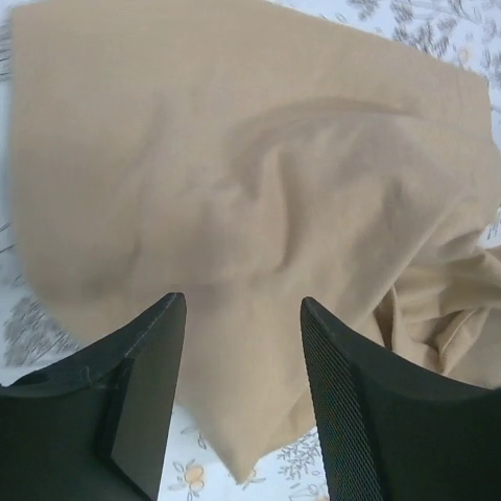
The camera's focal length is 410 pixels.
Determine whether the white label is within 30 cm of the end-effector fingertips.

Yes

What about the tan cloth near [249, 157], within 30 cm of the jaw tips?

Yes

